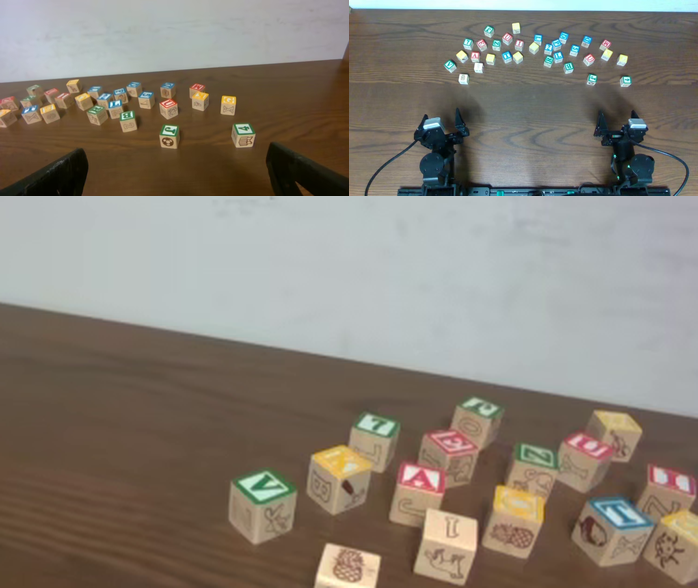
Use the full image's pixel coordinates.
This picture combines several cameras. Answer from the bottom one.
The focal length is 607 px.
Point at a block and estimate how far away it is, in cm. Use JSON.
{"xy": [421, 490], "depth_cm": 38.4}
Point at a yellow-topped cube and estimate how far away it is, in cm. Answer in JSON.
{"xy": [339, 475], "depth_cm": 38.6}
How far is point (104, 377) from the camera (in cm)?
54.1
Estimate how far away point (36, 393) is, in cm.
50.3
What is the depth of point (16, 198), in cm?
61.4
